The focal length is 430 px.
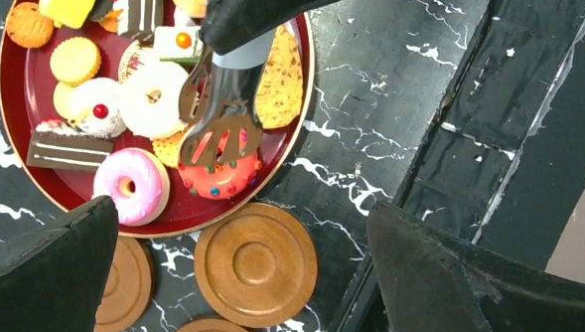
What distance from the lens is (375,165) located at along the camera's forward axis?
37.6 centimetres

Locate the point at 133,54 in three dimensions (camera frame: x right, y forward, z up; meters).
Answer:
(-0.150, 0.389, 0.106)

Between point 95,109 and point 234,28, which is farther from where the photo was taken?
point 95,109

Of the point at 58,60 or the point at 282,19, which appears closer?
the point at 282,19

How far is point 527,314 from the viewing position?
0.226 feet

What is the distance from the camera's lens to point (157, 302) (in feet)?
1.300

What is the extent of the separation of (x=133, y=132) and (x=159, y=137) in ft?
0.166

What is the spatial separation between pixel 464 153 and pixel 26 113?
0.409 meters

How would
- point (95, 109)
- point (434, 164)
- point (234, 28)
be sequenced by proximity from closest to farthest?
point (234, 28) → point (95, 109) → point (434, 164)

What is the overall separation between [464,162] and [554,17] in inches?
5.34

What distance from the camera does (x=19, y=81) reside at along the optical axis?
0.397 m

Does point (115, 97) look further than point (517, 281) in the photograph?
Yes

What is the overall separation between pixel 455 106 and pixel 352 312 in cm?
19.5

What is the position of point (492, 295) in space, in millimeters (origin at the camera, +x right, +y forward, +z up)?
(34, 78, -22)

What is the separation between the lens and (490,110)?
0.368m

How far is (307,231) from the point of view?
0.382 metres

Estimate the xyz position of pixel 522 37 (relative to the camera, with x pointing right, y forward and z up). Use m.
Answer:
(0.186, 0.364, 0.105)

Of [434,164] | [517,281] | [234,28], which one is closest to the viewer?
[517,281]

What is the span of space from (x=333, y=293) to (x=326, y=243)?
4.4 cm

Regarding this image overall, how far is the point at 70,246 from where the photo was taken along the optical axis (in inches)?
4.12

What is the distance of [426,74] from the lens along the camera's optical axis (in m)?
0.371

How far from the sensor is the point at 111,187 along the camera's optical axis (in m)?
0.363

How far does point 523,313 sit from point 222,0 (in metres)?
0.091
